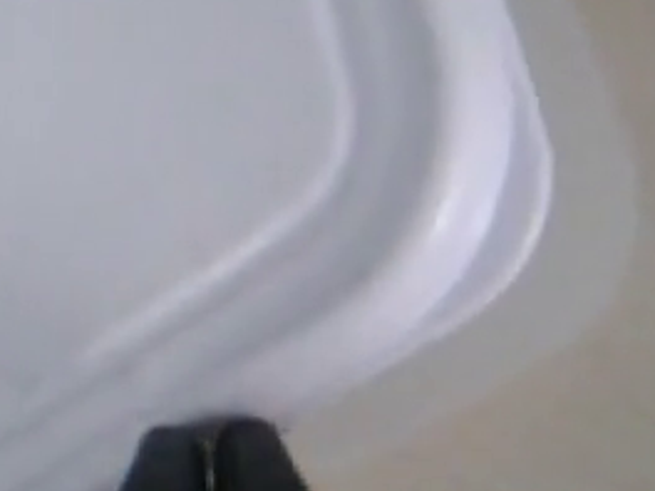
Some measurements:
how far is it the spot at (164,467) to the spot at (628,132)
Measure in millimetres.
91 millimetres
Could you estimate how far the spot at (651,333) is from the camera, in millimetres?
163 millimetres
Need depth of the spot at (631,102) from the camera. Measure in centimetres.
17.0 centimetres
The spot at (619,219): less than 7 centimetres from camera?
No
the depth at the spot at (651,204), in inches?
6.5 inches
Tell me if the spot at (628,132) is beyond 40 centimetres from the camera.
No
